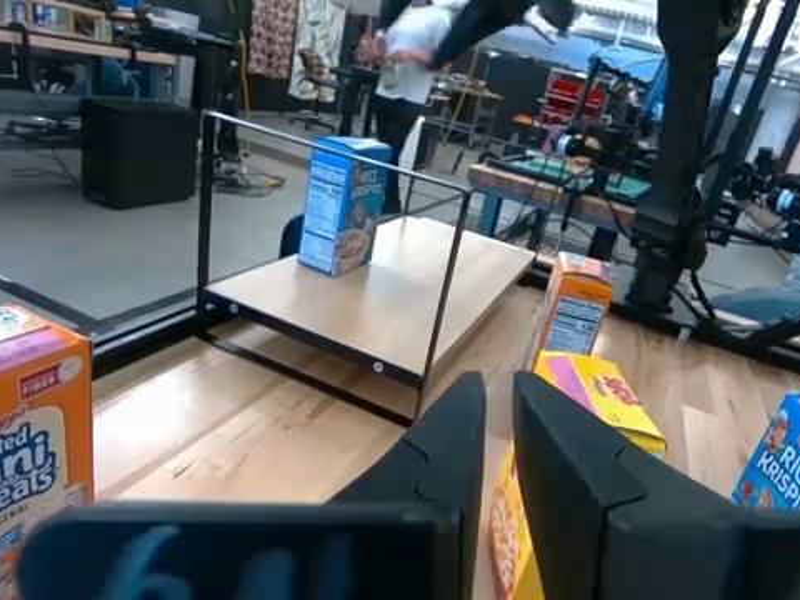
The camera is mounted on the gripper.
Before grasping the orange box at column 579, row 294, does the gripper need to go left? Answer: no
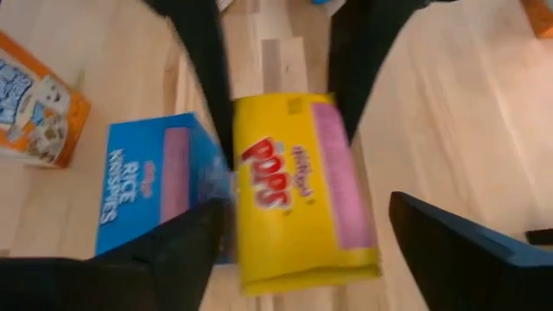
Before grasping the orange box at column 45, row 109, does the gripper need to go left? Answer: yes
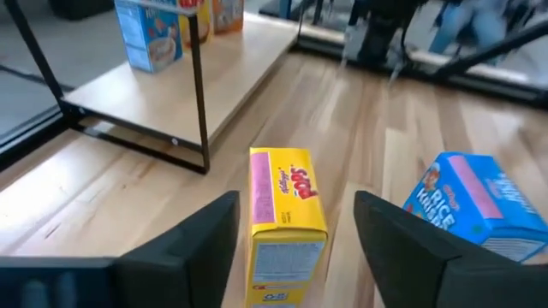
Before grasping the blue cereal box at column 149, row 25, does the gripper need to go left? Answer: yes
